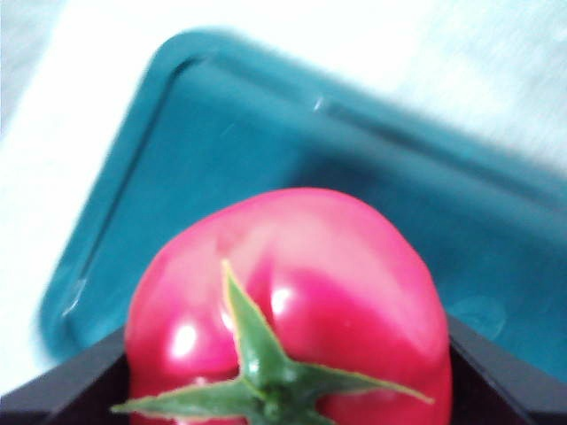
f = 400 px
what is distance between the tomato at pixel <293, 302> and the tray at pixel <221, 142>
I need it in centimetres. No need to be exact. About 12 cm, straight-line.
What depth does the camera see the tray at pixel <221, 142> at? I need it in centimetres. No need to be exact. Its depth is about 17 cm.
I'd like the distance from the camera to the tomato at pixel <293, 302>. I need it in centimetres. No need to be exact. The camera is 7 cm from the tomato at pixel <293, 302>.
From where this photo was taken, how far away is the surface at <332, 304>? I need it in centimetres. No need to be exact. About 7 cm.
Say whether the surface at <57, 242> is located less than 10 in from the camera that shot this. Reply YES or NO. YES
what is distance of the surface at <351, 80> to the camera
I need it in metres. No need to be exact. Approximately 0.17 m.
